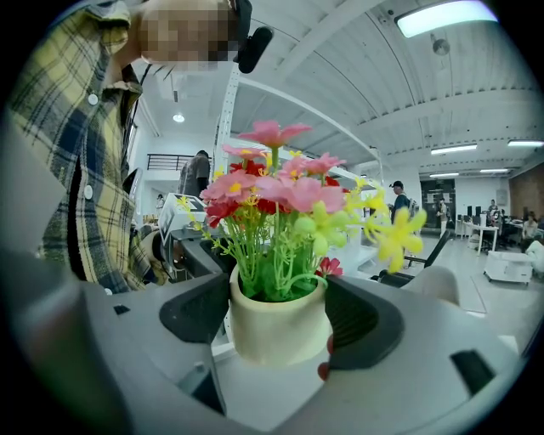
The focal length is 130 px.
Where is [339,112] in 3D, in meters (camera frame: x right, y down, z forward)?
(0.687, -1.068, 1.066)

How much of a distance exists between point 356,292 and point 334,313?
32 millimetres

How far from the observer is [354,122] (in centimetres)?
120.6

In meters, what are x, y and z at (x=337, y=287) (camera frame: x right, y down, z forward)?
(0.039, 0.046, 0.069)

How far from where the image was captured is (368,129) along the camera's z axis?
1.288 m

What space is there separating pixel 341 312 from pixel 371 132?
7.118 ft

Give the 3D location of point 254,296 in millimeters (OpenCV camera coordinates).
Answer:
(-15, 64, 89)

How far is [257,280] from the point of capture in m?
0.091

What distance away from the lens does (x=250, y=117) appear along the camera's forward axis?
25.66 inches

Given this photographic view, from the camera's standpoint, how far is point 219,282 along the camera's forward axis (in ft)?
0.239

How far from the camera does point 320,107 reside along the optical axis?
1.030 metres

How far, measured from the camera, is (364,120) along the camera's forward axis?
1107mm

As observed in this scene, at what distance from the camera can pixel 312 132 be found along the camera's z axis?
833mm

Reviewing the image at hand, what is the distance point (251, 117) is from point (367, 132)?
1.693 meters

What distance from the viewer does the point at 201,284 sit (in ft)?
0.202
